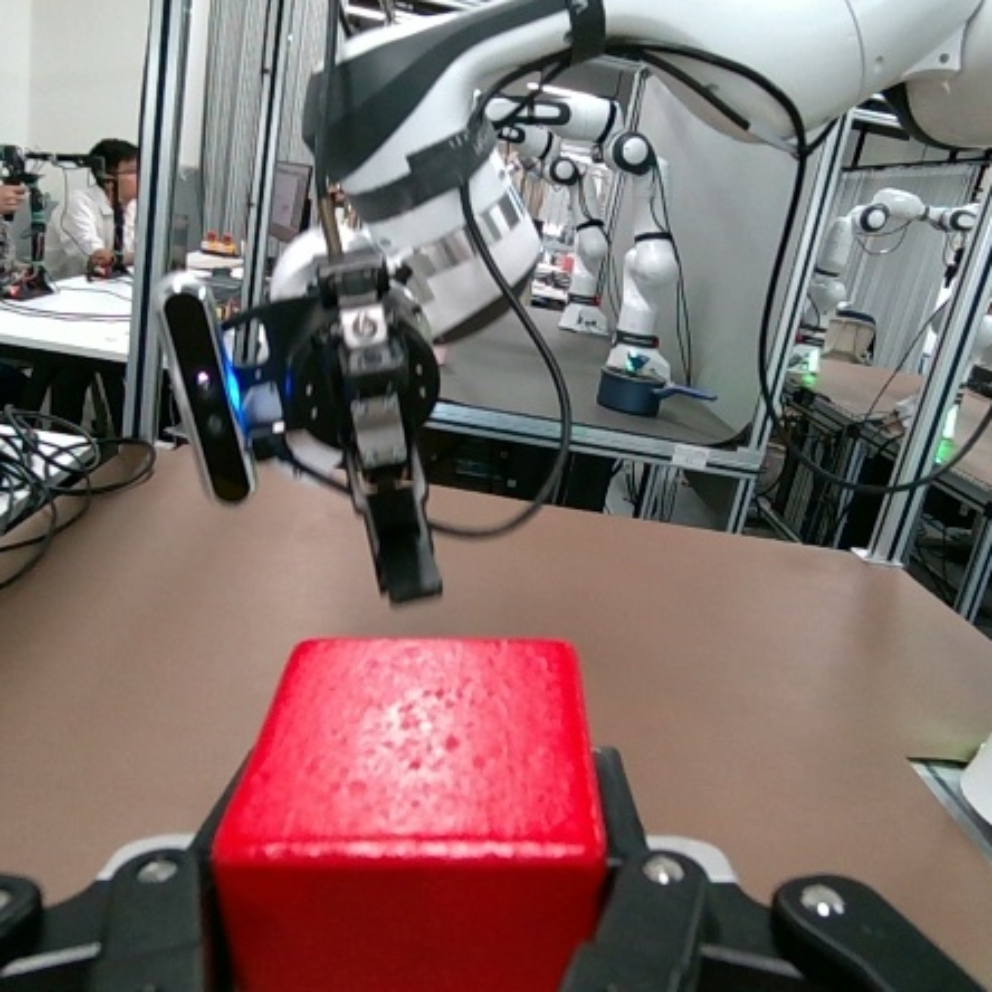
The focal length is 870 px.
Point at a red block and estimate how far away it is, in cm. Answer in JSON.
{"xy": [414, 830], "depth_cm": 10.4}
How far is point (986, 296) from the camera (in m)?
1.419
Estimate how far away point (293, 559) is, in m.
1.042
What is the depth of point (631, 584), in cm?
116.9
